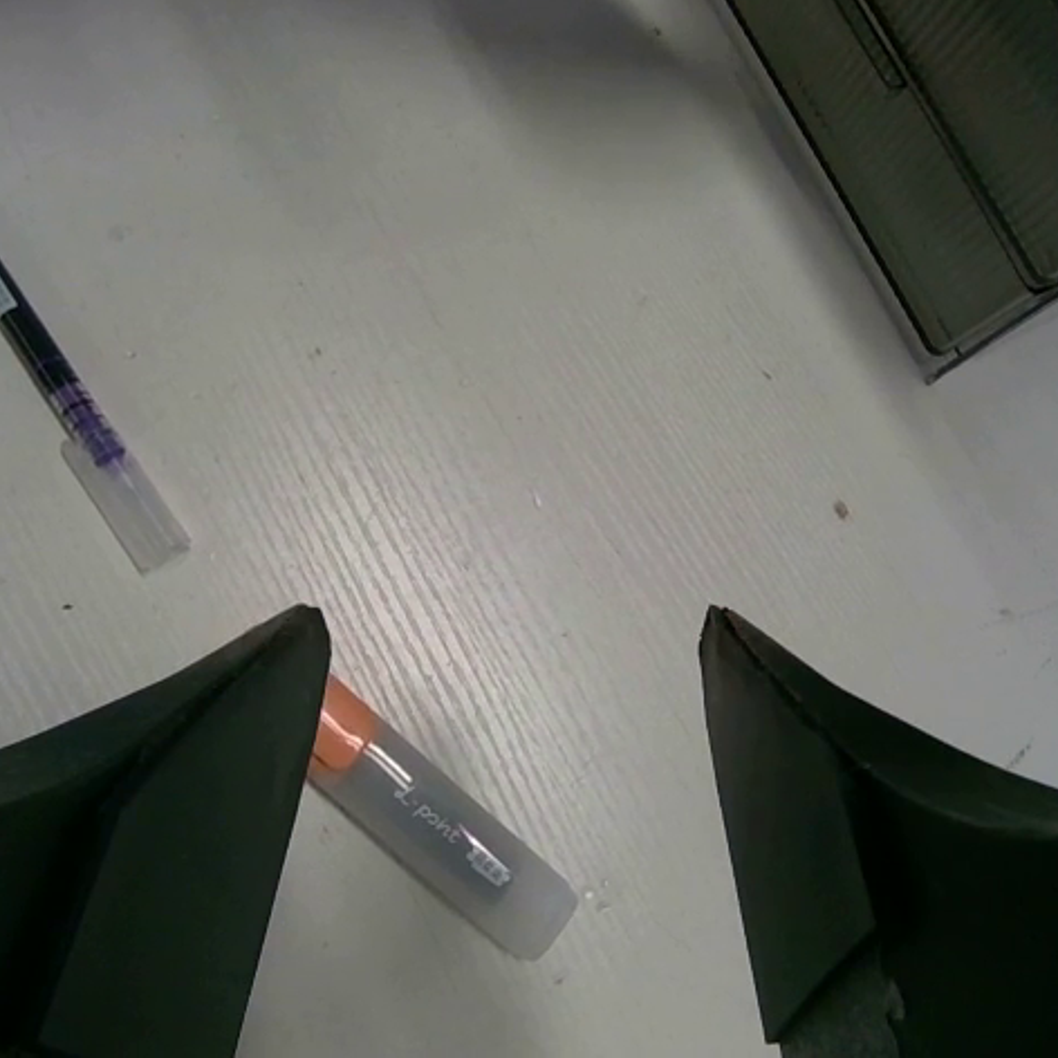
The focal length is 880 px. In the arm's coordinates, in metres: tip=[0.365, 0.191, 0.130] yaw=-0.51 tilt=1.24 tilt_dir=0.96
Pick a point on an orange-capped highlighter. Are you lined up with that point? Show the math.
Orange-capped highlighter: at (366, 767)
Spot straight below the gripper: (416, 715)
Gap right in the picture: about -0.014 m
Gap up in the picture: about -0.016 m
Picture right, in the arm's axes = (cos(yaw), sin(yaw)) = (cos(-0.51), sin(-0.51)) = (0.873, -0.488)
Picture up, in the arm's axes = (-sin(yaw), cos(yaw)) = (0.488, 0.873)
Move = gap right * picture right + gap up * picture up = -0.014 * (0.873, -0.488) + (-0.016) * (0.488, 0.873) = (-0.020, -0.007) m
Target = tip + move = (0.365, 0.191) + (-0.020, -0.007) = (0.345, 0.184) m
Length of the move = sqrt((-0.020)^2 + (-0.007)^2) = 0.021 m
Lined up (within 0.02 m)? 0.021 >= 0.02, so no
